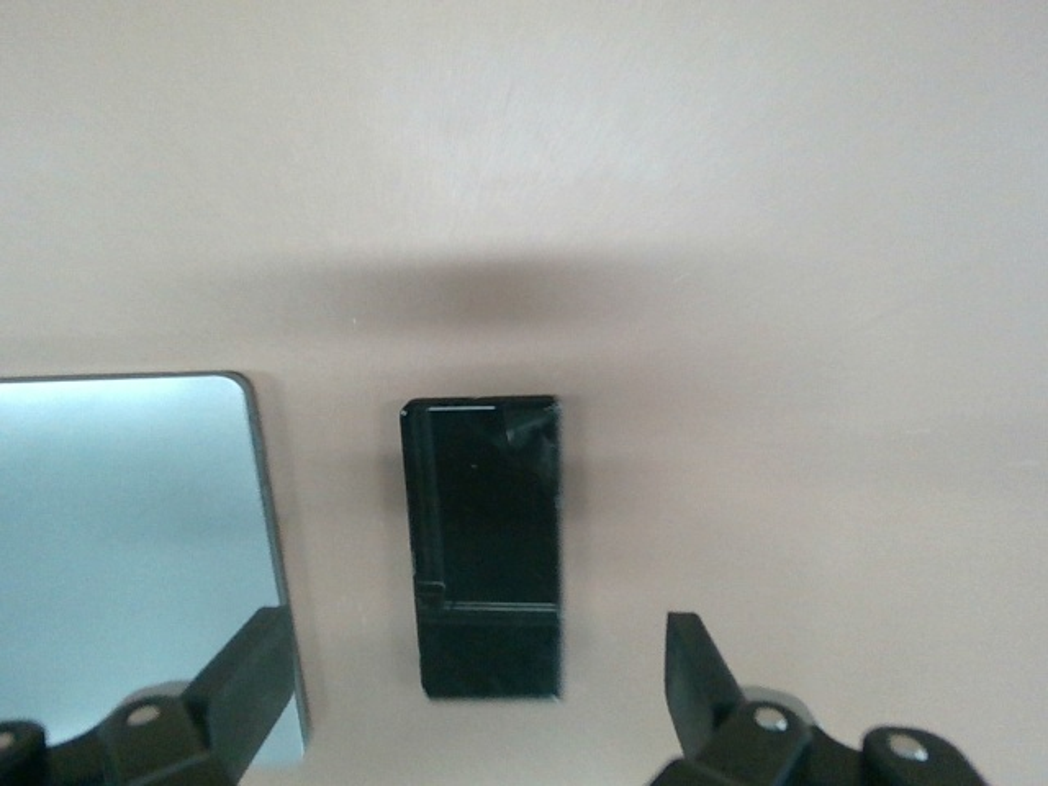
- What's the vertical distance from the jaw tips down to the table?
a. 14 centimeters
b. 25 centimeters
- a. 14 centimeters
